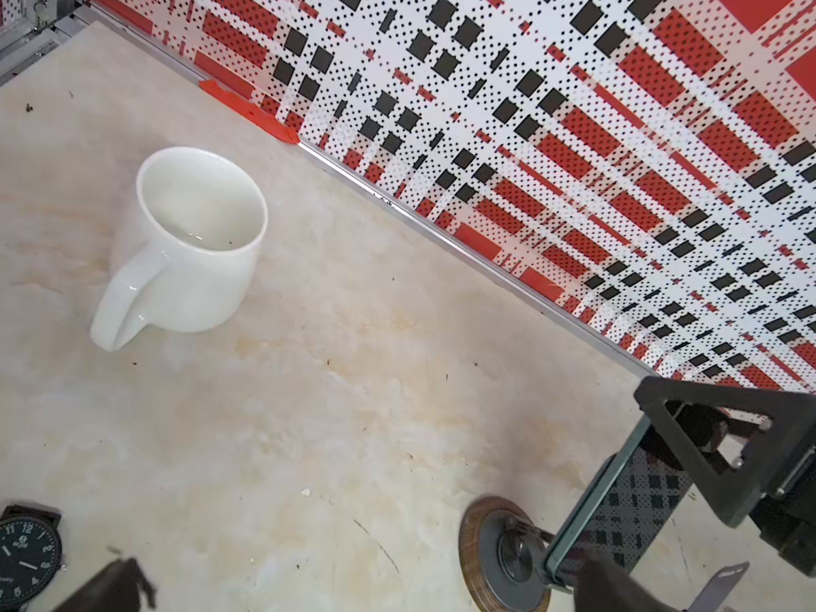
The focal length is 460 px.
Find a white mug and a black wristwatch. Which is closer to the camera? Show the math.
White mug: pixel (160, 262), depth ≈ 26.2 cm
Black wristwatch: pixel (10, 563), depth ≈ 22.2 cm
Depths: 22.2 < 26.2
Answer: black wristwatch
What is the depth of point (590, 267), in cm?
61.9
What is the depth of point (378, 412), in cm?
38.5
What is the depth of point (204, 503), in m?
0.287
